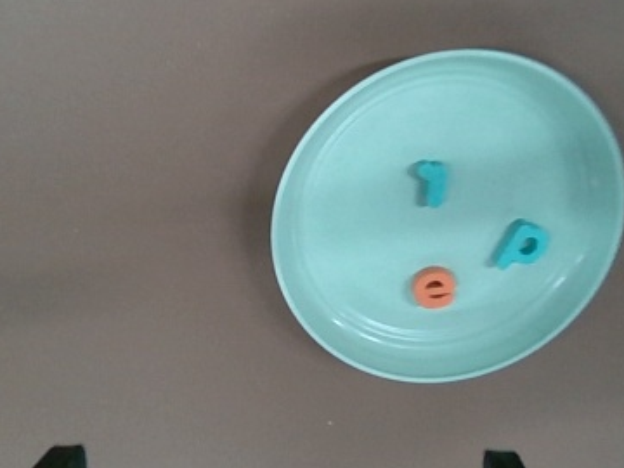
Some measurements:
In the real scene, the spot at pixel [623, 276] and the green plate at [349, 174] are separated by 19 centimeters, point to point.
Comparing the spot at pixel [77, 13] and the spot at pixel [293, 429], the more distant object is the spot at pixel [293, 429].
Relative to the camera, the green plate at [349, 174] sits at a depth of 37 centimeters.
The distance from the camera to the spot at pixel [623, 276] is 42 centimeters.
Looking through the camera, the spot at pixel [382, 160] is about 37 centimeters away.
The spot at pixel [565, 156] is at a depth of 37 centimeters.
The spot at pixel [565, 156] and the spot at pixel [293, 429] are 24 centimeters apart.
